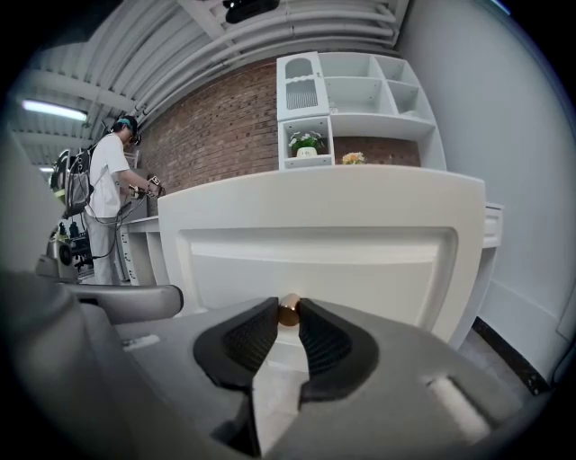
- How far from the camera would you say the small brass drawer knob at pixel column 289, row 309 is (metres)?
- 0.100 m from the camera.
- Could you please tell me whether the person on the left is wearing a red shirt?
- No, it's white.
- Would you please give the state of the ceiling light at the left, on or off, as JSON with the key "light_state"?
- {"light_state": "on"}
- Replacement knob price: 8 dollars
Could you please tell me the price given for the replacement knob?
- 8 dollars
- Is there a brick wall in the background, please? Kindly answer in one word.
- Yes
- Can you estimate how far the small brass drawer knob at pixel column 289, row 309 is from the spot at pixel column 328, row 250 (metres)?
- Just about 0.057 m.
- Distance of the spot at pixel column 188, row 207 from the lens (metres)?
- About 0.122 m.
